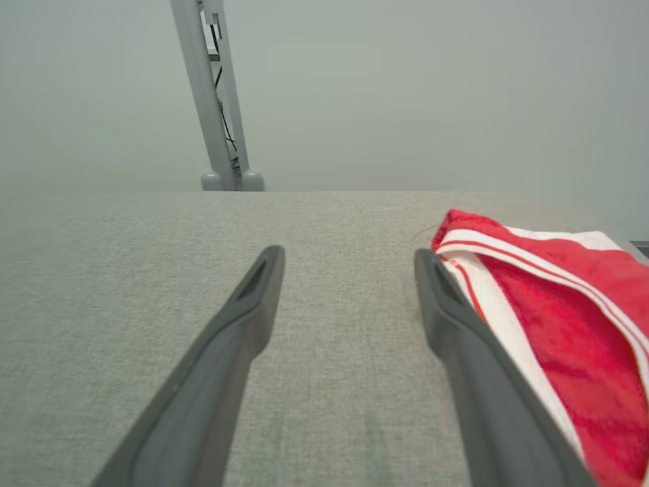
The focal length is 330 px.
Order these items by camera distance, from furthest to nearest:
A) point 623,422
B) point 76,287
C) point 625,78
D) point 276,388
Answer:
point 625,78, point 76,287, point 276,388, point 623,422

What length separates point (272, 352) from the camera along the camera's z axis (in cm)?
19.5

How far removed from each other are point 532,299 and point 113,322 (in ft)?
0.808

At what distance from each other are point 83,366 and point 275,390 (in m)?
0.110

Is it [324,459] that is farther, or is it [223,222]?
[223,222]

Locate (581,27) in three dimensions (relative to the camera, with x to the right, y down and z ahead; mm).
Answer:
(412, -348, 479)

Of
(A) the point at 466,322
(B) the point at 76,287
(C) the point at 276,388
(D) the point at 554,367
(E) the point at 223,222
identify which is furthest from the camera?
(E) the point at 223,222

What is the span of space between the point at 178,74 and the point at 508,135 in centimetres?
58.8

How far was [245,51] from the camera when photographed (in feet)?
1.747

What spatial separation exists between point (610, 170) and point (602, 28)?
0.908ft

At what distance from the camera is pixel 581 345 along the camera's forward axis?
0.468ft

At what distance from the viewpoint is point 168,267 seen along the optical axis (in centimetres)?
25.8

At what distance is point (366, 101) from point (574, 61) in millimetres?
357

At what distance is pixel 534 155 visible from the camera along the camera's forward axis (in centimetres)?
60.8

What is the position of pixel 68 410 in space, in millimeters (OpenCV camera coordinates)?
(-129, 85, 173)

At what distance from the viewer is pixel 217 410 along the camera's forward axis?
6.6 centimetres

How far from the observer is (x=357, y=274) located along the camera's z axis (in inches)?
9.69

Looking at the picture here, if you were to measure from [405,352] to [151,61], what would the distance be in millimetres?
590

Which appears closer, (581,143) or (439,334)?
(439,334)

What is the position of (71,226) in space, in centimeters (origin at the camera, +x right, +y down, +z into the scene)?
(-22.4, -1.5, 30.9)

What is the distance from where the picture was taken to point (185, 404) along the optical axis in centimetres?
6.4

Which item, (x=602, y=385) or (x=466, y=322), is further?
(x=602, y=385)

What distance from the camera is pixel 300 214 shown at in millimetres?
322
